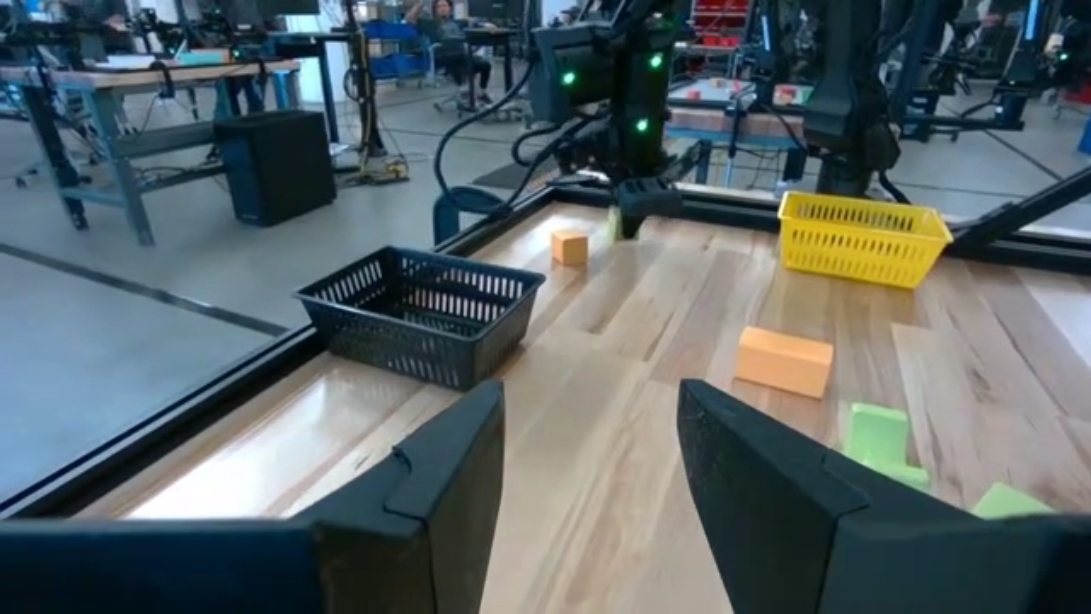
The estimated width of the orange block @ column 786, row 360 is 4 centimetres.
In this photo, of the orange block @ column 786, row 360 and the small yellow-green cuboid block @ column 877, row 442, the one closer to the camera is the small yellow-green cuboid block.
